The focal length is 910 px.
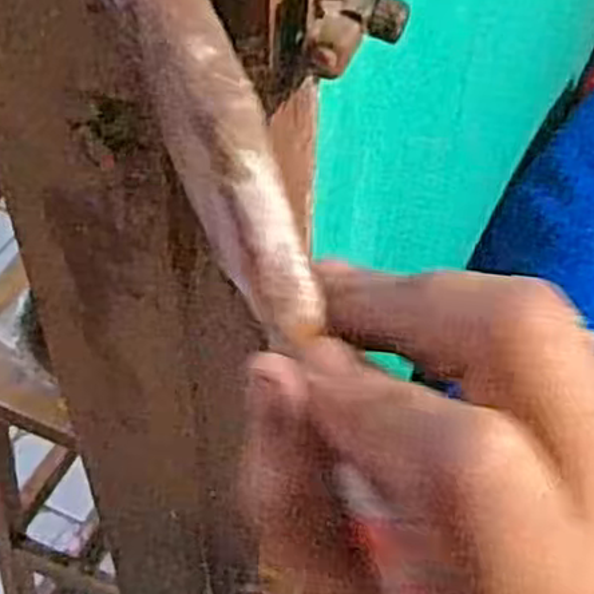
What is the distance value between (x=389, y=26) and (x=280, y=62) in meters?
0.036

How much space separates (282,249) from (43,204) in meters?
0.172

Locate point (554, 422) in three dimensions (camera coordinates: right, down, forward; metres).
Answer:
(0.045, 0.022, 0.166)

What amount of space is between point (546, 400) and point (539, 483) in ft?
0.049

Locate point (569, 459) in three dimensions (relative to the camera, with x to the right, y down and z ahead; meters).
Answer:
(0.048, 0.029, 0.167)

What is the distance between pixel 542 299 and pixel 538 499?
3.6 centimetres

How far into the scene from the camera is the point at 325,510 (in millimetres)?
181

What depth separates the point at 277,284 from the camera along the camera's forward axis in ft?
0.633

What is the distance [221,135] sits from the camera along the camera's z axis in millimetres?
186

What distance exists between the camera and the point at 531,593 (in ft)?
0.520

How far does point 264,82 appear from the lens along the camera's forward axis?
259 mm

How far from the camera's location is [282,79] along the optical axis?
26.3cm

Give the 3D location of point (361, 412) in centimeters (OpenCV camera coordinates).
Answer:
(1.2, 2.2, 17.2)

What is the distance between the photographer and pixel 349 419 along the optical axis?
0.567ft

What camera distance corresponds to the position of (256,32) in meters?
0.248

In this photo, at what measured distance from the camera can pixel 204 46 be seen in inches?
7.39
